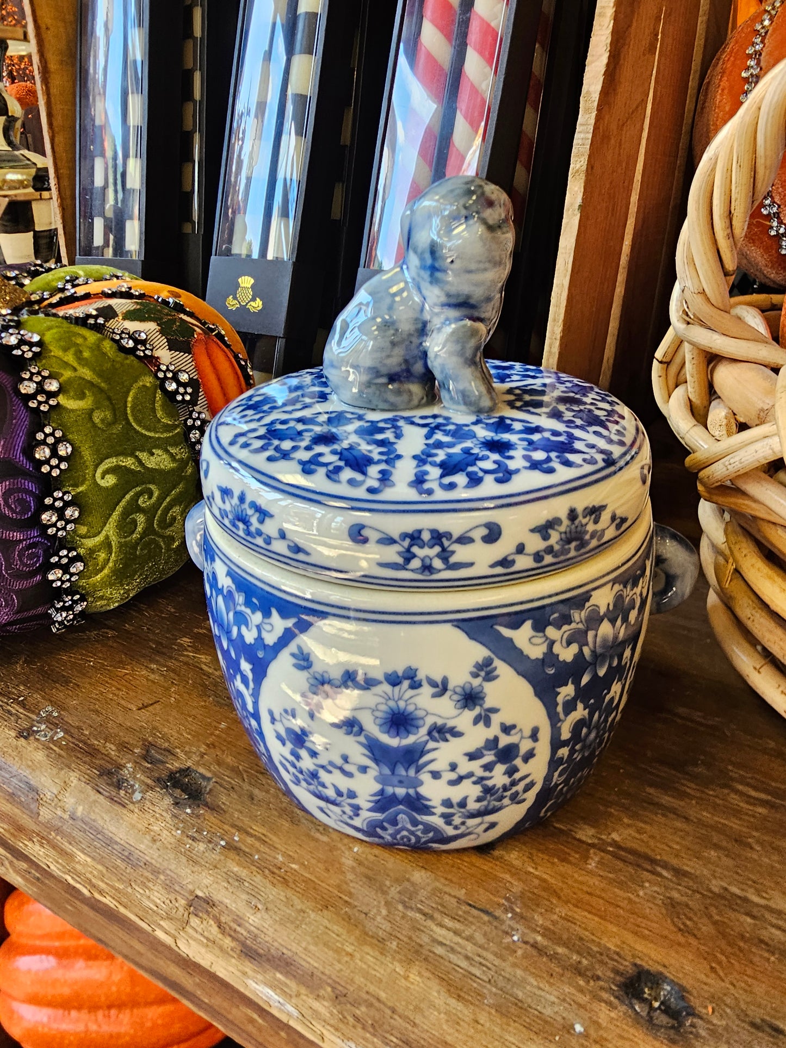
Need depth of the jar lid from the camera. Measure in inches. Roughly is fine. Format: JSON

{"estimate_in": 15}

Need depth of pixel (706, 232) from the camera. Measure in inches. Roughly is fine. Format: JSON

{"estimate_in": 18}

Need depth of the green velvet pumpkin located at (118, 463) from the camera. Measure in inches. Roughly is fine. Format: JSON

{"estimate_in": 22}

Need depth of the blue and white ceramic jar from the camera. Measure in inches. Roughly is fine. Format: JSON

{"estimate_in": 15}

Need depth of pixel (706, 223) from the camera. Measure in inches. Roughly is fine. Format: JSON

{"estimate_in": 18}

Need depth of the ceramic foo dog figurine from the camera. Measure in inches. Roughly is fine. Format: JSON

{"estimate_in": 16}

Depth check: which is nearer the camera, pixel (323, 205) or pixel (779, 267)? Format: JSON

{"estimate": "pixel (779, 267)"}

